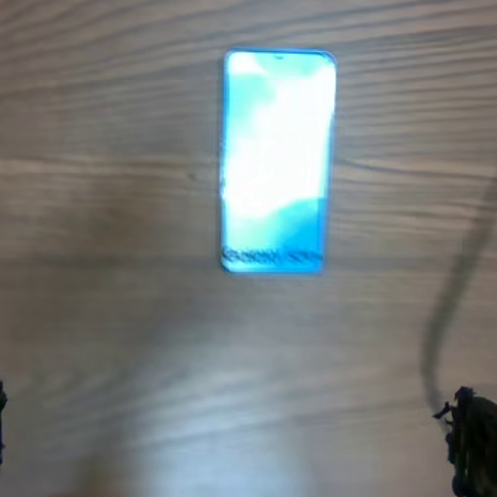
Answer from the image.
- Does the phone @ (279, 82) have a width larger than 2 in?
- yes
